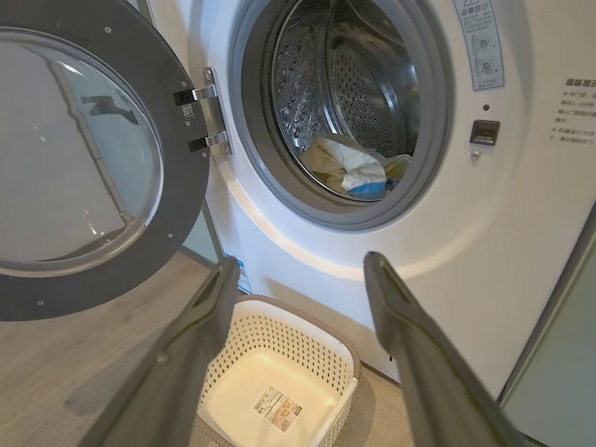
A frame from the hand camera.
Operator: If you packed items into a bag while scanning the picture left to right, would the grey sticker at (488,75) go in after the warning sticker at (277,407)?
Robot: yes
Operator: Which way should the camera pan to bring the washing machine at (88,120) to the middle of the frame: right or left?
Robot: left
Operator: To spot the grey sticker at (488,75) near the beginning of an edge-to-edge sweep of the photo, should the sweep begin at the left or right edge?
Robot: right
Operator: If I flick the washing machine at (88,120) sideways toward whichever left-or-right border of the image is closest, does it go left or right?
Robot: left
